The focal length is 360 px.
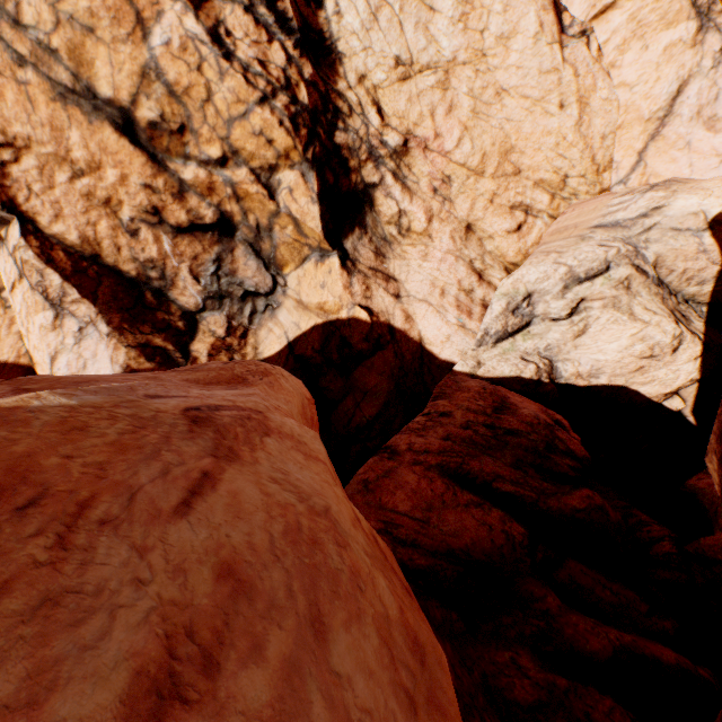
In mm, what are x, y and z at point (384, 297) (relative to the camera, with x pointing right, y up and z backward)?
(969, 2671, -15125)

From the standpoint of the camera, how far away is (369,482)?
31.2 ft

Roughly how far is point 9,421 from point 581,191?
19.2 metres

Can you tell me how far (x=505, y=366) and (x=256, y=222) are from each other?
11260mm

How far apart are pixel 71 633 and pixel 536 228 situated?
17.9 meters

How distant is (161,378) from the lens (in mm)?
5531

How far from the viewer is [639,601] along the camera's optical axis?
7.47 m

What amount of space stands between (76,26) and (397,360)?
1480cm

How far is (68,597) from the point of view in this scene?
46.3 inches

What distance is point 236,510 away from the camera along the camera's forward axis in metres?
1.76

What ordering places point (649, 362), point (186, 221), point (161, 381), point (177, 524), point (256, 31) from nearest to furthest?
point (177, 524), point (161, 381), point (649, 362), point (256, 31), point (186, 221)

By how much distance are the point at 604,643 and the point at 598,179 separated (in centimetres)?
1669

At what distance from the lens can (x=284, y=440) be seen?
3.14m

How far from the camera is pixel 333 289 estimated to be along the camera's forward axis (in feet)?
49.2

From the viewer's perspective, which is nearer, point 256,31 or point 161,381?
point 161,381

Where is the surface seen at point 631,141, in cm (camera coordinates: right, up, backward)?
(1111, 902, -1484)

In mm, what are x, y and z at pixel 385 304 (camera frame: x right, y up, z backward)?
(1005, 2360, -14953)

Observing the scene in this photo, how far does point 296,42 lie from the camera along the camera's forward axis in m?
13.1

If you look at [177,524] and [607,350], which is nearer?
[177,524]

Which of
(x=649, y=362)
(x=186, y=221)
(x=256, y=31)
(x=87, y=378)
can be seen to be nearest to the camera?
(x=87, y=378)

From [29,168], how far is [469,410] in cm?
1758

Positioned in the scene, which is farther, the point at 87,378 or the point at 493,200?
the point at 493,200

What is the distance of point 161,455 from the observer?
6.21 feet
